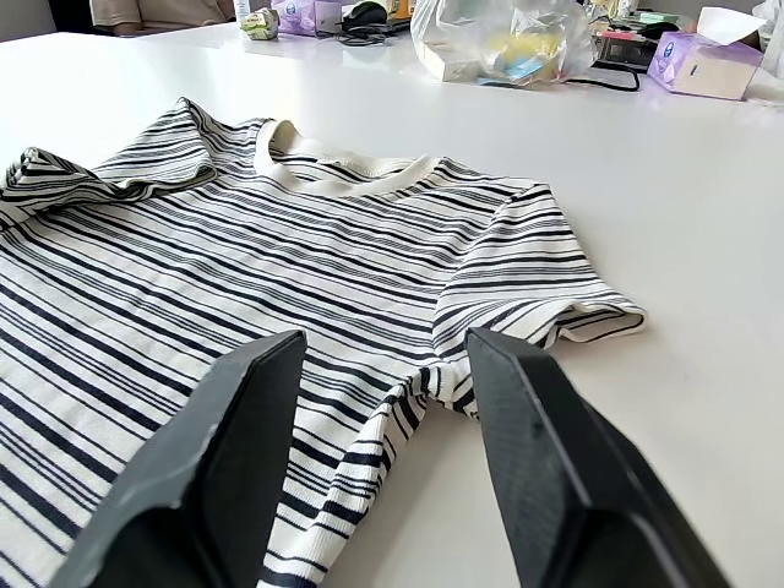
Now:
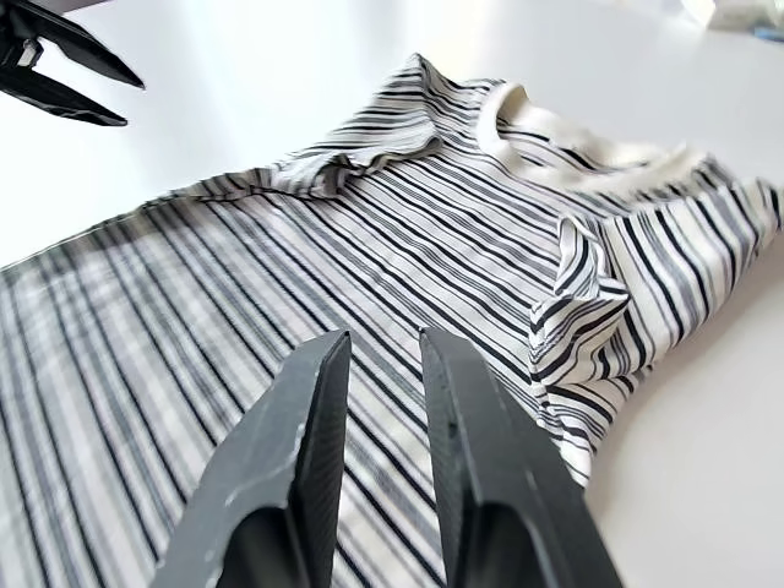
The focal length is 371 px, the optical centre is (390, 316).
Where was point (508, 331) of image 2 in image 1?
[292, 321]
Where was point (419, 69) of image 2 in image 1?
[187, 108]
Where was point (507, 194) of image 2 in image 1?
[285, 206]
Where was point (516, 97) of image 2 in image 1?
[287, 131]
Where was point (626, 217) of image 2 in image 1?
[389, 210]
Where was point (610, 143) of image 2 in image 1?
[372, 160]
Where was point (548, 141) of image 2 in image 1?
[316, 161]
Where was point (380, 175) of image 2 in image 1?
[146, 203]
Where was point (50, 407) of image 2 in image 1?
out of view
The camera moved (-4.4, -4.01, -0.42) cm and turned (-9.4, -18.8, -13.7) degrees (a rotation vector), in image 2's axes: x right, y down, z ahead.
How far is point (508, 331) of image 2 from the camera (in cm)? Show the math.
In image 1: (292, 321)
Lens distortion: small
Corrected for the turn = (292, 321) rotated by (9.4, 18.8, 13.7) degrees = (423, 252)
Disparity in x = 423 - 508 = -85 px
Pixels from centre = 423 - 390 = 33 px
Depth = (focal length * move right - pixels from centre * move ahead) / disparity = (371 * (-4.4) - 33 * (-0.42)) / (-85) = (-1632.4 - (-13.86)) / (-85) = -1618.54 / (-85) = 19.0 cm
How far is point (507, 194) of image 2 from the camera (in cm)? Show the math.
In image 1: (285, 206)
Lens distortion: small
Corrected for the turn = (285, 206) rotated by (9.4, 18.8, 13.7) degrees = (443, 131)
Disparity in x = 443 - 507 = -64 px
Pixels from centre = 443 - 390 = 53 px
Depth = (focal length * move right - pixels from centre * move ahead) / disparity = (371 * (-4.4) - 53 * (-0.42)) / (-64) = (-1632.4 - (-22.26)) / (-64) = -1610.14 / (-64) = 25.2 cm
